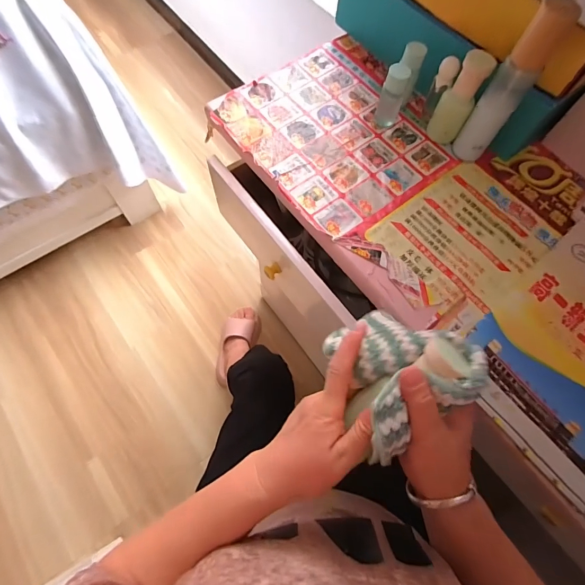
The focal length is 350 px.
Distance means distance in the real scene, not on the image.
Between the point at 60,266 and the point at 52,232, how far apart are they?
0.138m

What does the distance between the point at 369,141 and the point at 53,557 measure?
3.882 feet

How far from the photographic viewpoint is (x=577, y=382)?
1.231ft

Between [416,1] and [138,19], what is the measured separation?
71.19 inches

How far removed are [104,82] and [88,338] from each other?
71.3cm

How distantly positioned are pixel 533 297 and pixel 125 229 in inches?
49.70

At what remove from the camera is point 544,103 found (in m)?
0.421

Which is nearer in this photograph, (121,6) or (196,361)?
(196,361)

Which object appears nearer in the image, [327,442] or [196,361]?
[327,442]

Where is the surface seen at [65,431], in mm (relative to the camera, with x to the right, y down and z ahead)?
(-636, 391, 993)

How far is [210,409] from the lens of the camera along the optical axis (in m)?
1.031

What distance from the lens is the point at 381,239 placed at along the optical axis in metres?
0.429

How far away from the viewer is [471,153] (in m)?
0.472

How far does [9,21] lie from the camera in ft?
2.218

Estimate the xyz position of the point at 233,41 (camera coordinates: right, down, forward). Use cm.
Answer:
(-21.8, -93.5, 131.4)

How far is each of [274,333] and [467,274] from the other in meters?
0.798

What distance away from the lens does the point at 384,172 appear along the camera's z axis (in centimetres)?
47.1

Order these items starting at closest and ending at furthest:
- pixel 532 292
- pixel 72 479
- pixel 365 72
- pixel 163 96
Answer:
pixel 532 292
pixel 365 72
pixel 72 479
pixel 163 96

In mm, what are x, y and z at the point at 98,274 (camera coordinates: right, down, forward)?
(-645, -59, 1175)

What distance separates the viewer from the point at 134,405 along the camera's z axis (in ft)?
3.328

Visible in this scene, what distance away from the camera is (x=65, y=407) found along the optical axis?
101.7 cm

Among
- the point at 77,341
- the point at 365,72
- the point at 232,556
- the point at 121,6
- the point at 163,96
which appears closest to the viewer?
the point at 232,556

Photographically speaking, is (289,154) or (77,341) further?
(77,341)
